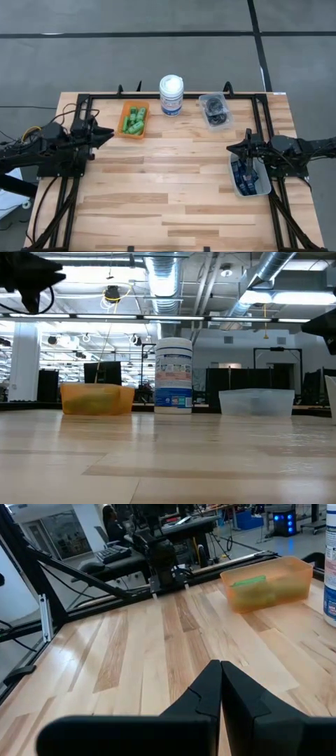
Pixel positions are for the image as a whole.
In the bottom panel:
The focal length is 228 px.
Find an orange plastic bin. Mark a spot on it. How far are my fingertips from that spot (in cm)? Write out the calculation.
Where the fingertips would meet: at (220, 670), depth ≈ 10.9 cm
Orange plastic bin: at (290, 584), depth ≈ 47.8 cm
Ahead = object depth - fingertip depth = 47.8 - 10.9 = 36.9 cm
Right of the fingertips ≈ 18.3 cm
Down from the fingertips ≈ -11.8 cm
Straight-line distance = √(ahead² + right² + down²) = √(36.9² + 18.3² + (-11.8)²) = 42.8 cm
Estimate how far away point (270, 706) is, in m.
0.063
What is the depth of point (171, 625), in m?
0.543
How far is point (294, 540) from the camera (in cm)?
369.3
